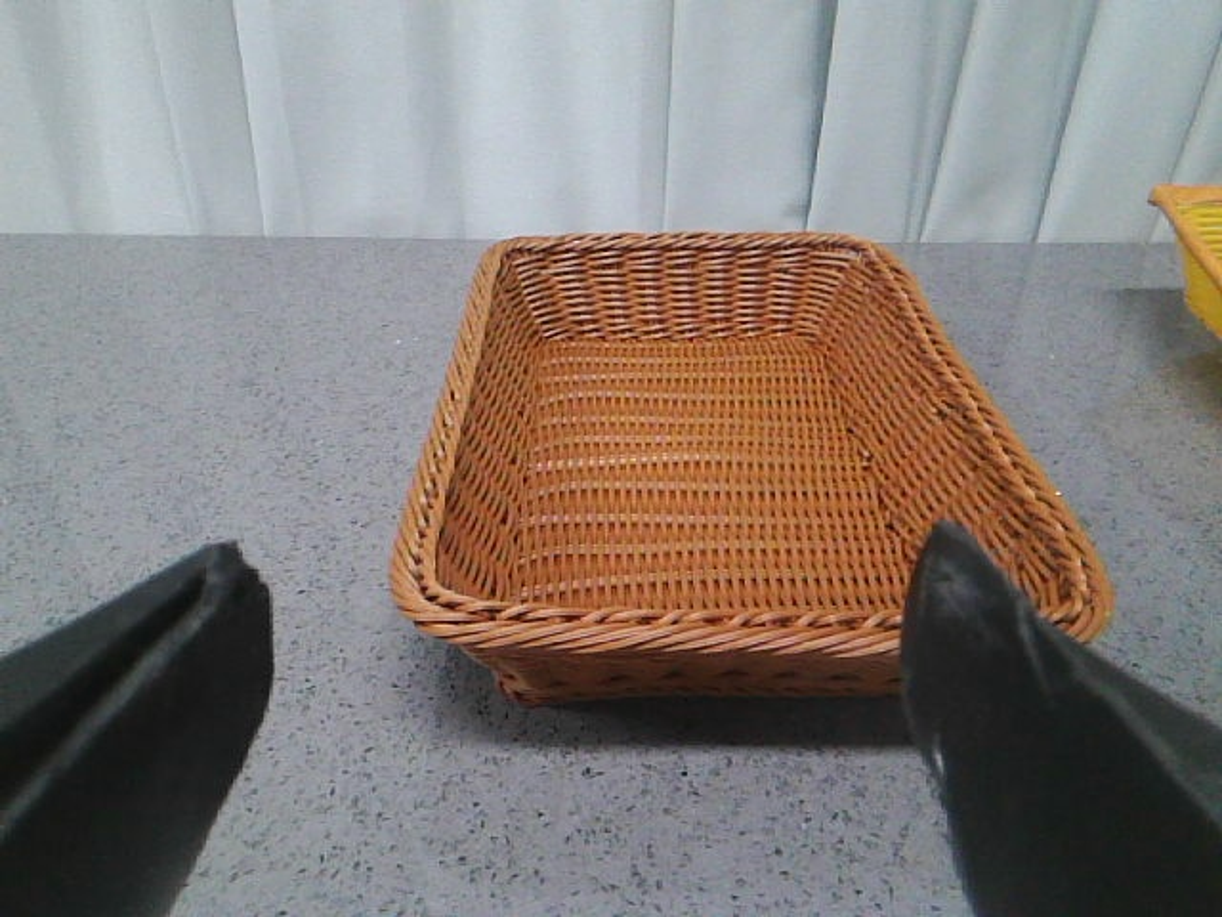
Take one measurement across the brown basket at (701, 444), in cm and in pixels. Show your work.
Physical size ≈ 24.3 cm
Edge pixels: (417, 473), (1028, 456)
Size in pixels = √((1028 - 417)² + (473 - 456)²) = 611 px
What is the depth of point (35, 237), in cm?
74.1
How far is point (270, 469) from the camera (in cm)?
47.7
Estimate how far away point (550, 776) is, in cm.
32.4
